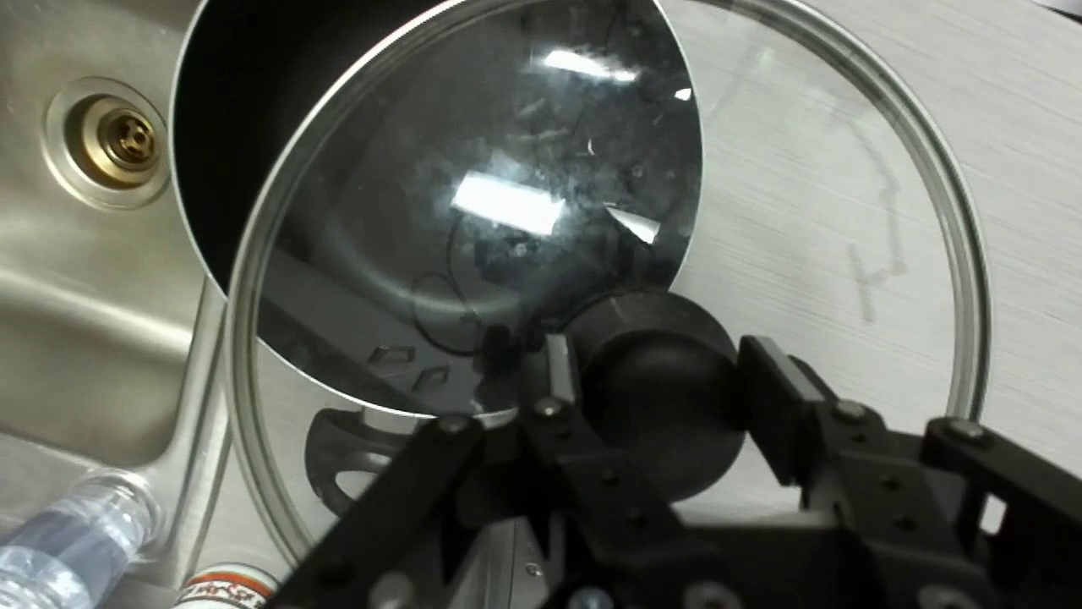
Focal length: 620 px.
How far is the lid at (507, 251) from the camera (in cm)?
20.3
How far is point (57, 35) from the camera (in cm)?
52.7
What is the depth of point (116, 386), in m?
0.55
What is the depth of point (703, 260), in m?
0.41
